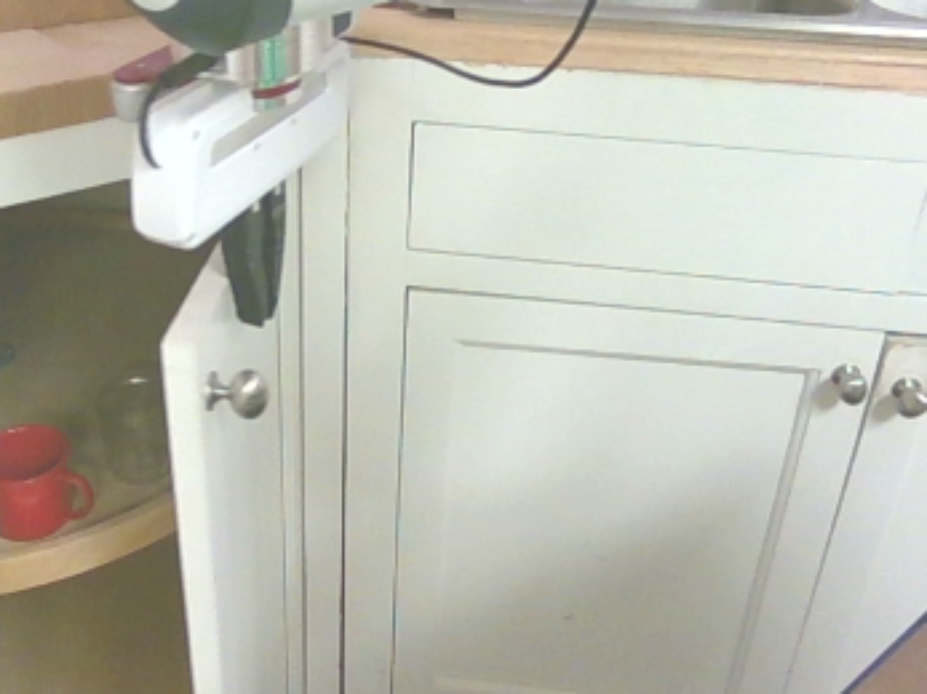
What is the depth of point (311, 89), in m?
0.649
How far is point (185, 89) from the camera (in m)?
0.548
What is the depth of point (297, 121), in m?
0.637
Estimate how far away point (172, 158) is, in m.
0.532
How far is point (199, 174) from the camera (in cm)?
55.1
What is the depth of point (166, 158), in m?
0.533
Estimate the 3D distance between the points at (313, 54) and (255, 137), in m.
0.058
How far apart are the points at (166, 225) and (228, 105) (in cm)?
7.4
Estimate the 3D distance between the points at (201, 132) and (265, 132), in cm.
6.8
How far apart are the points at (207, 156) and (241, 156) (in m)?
0.032
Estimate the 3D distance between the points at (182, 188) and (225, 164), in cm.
4.1
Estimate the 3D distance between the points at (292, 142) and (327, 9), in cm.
18.1
